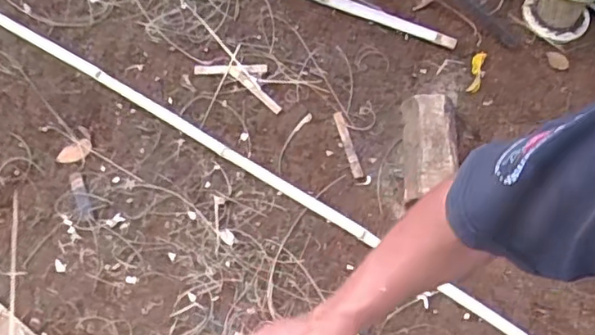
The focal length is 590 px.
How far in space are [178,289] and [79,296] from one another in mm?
239

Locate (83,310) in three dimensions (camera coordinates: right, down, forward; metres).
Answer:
(-0.508, 0.340, 1.477)

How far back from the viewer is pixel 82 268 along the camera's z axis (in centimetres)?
151.2

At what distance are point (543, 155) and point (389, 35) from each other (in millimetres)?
1394

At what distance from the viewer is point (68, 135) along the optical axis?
5.429 feet

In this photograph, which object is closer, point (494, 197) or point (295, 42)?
point (494, 197)

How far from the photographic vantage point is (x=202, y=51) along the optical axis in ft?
5.670

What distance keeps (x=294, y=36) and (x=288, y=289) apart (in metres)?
0.727

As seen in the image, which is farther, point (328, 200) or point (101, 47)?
point (101, 47)

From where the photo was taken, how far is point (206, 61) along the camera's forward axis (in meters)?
1.717

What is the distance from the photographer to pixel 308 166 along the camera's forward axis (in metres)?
1.574

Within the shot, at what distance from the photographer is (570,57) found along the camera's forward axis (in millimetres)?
1561

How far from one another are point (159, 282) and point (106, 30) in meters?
0.777

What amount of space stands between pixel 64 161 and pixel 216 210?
0.440 m

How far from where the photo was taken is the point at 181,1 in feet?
5.870

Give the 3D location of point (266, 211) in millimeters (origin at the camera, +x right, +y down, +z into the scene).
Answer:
(-77, 112, 1520)

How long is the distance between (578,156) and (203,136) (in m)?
1.379

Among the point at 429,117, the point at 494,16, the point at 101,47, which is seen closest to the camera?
the point at 429,117

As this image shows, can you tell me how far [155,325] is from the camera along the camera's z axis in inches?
56.94

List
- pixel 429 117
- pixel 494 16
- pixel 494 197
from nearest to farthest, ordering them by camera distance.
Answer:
pixel 494 197, pixel 429 117, pixel 494 16

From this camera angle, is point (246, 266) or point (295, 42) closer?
point (246, 266)

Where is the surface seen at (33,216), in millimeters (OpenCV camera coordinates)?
(-672, 124, 1578)

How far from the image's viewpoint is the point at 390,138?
1573 mm
